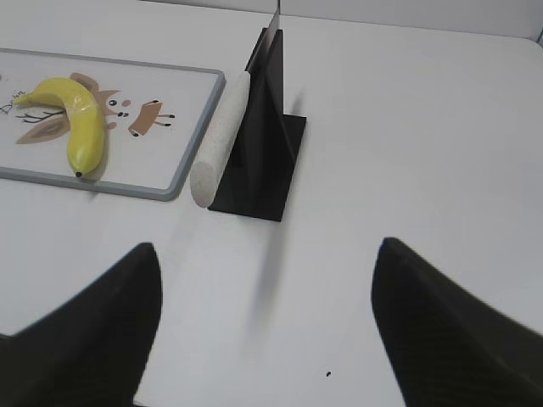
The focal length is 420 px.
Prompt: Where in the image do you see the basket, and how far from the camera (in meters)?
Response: I'd need a view that shows the basket, and this one doesn't.

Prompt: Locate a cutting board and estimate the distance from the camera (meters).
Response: <182, 178>, 0.452 meters

